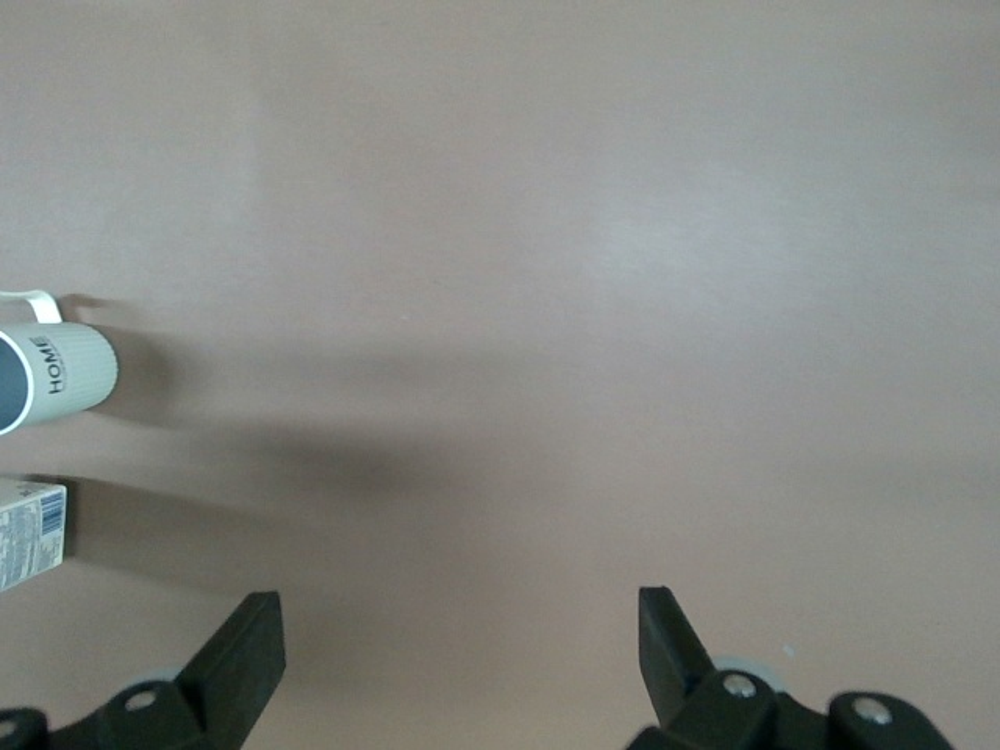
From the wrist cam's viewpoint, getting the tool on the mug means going up.
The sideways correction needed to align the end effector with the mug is 322 mm to the left.
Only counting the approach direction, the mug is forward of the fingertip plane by 293 mm.
